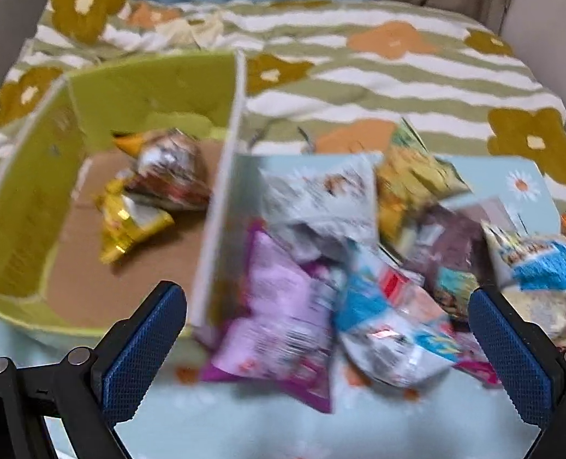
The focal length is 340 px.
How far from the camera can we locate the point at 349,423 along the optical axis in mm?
253

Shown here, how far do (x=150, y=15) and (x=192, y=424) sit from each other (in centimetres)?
123.8

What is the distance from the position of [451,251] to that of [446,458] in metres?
0.193

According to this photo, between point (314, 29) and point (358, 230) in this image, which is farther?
point (314, 29)

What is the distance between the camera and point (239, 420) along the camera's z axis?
26.1 cm

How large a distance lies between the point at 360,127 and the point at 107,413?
71.6 cm

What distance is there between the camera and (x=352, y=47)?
879mm

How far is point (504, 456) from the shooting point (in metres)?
0.209

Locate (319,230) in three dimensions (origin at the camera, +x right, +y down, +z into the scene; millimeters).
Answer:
(31, 1, 288)

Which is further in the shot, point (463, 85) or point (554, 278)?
point (463, 85)

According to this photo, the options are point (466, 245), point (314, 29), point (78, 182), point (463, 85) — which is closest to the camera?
point (466, 245)

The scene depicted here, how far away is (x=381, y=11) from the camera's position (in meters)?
0.979

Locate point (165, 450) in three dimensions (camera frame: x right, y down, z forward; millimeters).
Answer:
(-114, 203, 246)

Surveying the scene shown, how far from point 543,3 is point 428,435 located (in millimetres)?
1390

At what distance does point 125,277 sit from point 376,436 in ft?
0.938

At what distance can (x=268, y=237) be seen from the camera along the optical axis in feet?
0.879

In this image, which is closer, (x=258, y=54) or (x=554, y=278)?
(x=554, y=278)

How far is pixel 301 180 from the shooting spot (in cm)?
31.1

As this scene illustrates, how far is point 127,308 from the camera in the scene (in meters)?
0.310

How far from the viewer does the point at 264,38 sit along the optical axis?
0.950m

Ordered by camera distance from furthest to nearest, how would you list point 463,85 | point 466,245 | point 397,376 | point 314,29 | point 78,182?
point 314,29, point 463,85, point 78,182, point 466,245, point 397,376

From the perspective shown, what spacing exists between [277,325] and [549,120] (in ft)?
2.844

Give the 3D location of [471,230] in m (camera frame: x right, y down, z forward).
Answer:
(0.161, 0.004, 0.257)
